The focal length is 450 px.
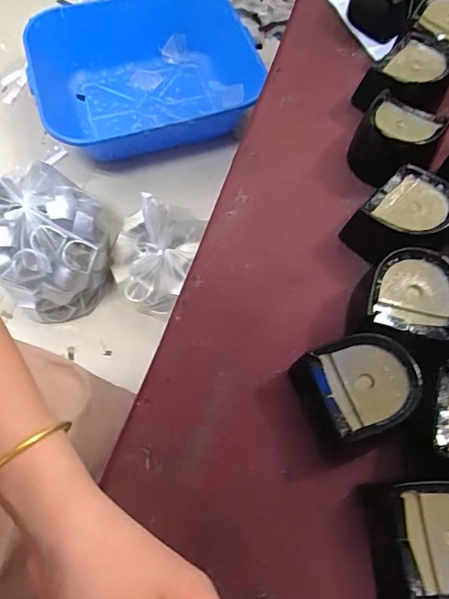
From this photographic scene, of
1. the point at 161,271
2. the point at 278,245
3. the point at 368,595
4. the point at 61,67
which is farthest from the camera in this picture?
the point at 61,67

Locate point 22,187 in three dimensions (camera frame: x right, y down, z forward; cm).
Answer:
(-44.0, -24.5, 98.8)

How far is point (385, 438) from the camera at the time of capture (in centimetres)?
26.8

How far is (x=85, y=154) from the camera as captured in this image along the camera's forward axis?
1.29 meters

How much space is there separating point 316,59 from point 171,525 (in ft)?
1.33

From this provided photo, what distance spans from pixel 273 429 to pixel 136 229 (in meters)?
0.81

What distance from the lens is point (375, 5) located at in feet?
1.42

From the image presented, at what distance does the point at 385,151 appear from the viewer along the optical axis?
0.34 metres

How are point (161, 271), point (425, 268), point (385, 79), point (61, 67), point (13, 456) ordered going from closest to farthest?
point (13, 456), point (425, 268), point (385, 79), point (161, 271), point (61, 67)

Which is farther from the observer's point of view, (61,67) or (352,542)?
(61,67)

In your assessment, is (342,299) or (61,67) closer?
(342,299)

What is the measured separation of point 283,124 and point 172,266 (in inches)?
24.49

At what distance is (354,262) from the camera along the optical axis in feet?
1.07

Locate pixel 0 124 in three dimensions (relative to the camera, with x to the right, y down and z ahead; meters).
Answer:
(-0.692, -0.538, 1.407)

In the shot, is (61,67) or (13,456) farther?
(61,67)

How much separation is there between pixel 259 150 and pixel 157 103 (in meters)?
1.08

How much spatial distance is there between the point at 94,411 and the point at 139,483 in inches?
5.86

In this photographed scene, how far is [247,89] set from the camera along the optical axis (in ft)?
4.47

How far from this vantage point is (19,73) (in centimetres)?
135.8

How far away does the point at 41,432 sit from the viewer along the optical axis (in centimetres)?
22.6

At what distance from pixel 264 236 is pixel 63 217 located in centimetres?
71.9

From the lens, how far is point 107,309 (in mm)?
1050

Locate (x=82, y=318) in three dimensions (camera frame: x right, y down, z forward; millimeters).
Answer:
(-335, 46, 1051)
